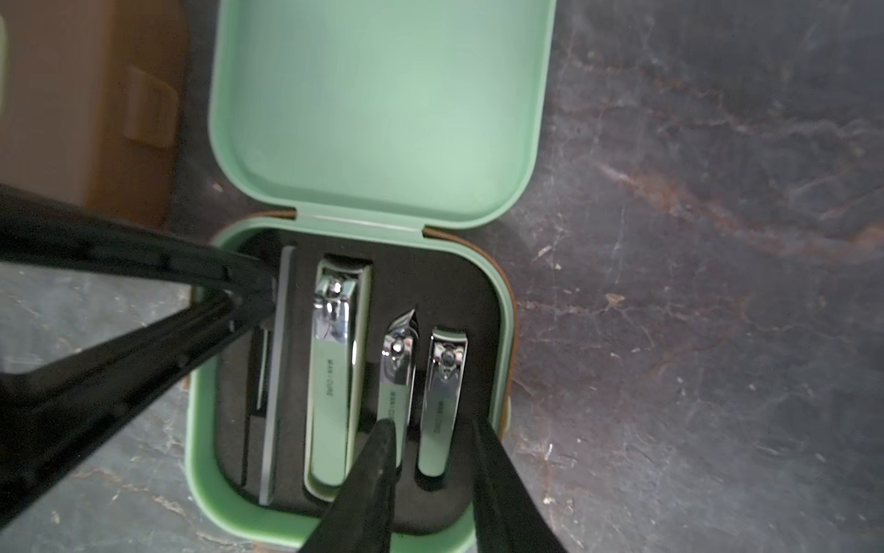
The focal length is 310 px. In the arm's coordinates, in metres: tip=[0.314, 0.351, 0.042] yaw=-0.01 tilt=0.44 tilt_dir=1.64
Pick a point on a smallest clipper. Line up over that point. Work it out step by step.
Smallest clipper: at (442, 398)
Spot straight below the gripper: (439, 409)
Offset right in the image ≈ 0.001 m
Offset up in the image ≈ 0.004 m
Image right, in the arm's axes = (cos(yaw), sin(yaw)) = (cos(-0.01), sin(-0.01)) = (1.000, -0.010)
Image up, in the arm's axes = (-sin(yaw), cos(yaw)) = (0.010, 1.000)
Move = offset right · image right + offset up · image up = 0.001 · (1.000, -0.010) + 0.004 · (0.010, 1.000) = (0.001, 0.004) m
Target = tip + move = (0.314, 0.351) + (0.001, 0.004) = (0.315, 0.355) m
Length of the move = √(0.001² + 0.004²) = 0.004 m
Lined up already (within 0.02 m)? 0.004 < 0.02, so yes
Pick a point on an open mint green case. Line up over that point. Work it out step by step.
Open mint green case: at (364, 119)
Spot straight below the gripper: (439, 409)
Offset right in the image ≈ -0.028 m
Offset up in the image ≈ 0.102 m
Image right, in the arm's axes = (cos(yaw), sin(yaw)) = (cos(-0.01), sin(-0.01)) = (1.000, -0.010)
Image up, in the arm's axes = (-sin(yaw), cos(yaw)) = (0.010, 1.000)
Move = offset right · image right + offset up · image up = -0.028 · (1.000, -0.010) + 0.102 · (0.010, 1.000) = (-0.027, 0.102) m
Target = tip + move = (0.314, 0.351) + (-0.027, 0.102) = (0.287, 0.453) m
Length of the move = √((-0.027)² + 0.102²) = 0.106 m
Lined up already (within 0.02 m)? 0.106 ≥ 0.02, so no
